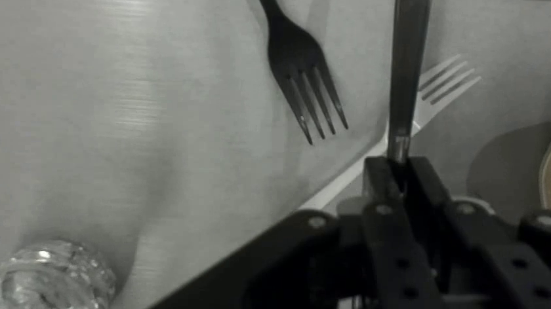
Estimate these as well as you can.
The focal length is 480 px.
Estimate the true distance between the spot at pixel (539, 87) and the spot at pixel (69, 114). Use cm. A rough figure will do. Roughly 25 cm in a straight line.
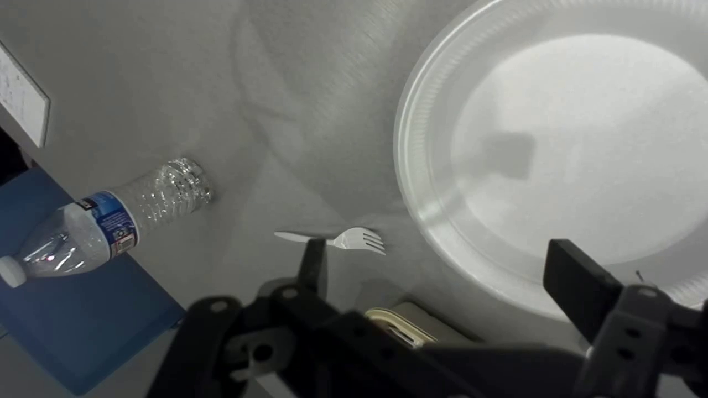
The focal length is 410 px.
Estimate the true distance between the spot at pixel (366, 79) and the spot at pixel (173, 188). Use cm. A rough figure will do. Roughly 26 cm in a straight line.
